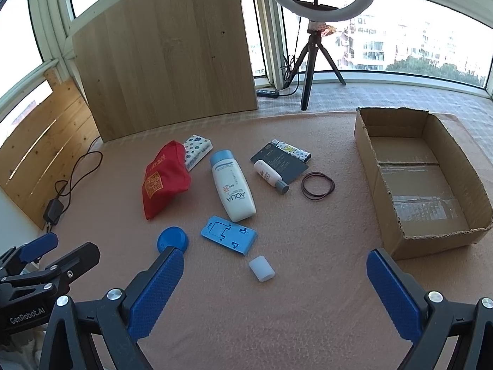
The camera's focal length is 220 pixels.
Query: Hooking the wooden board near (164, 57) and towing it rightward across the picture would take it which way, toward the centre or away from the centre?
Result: toward the centre
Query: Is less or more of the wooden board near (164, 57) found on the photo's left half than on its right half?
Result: more
